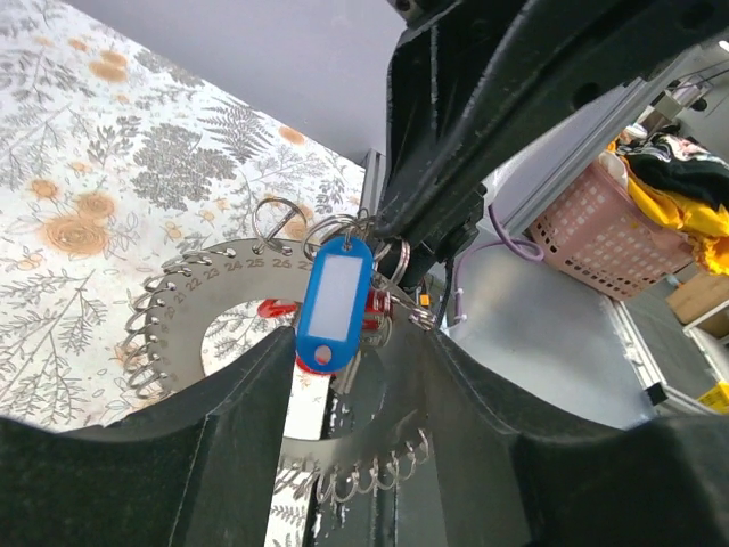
Input: Suppose you set the blue-tagged key seen at [335, 301] and the pink basket seen at [594, 234] one over the other. Which one could fully conceal the other beneath it, the blue-tagged key seen at [335, 301] or the pink basket seen at [594, 234]?
Output: The pink basket.
Input: To get the pink basket seen at [594, 234] more centred, should the arm rotate the camera a bit left?
Output: No.
Input: After a pan to centre the pink basket seen at [594, 234] that stops halfway, on which side of centre does the pink basket seen at [594, 234] remain, right or left?
Output: Right.
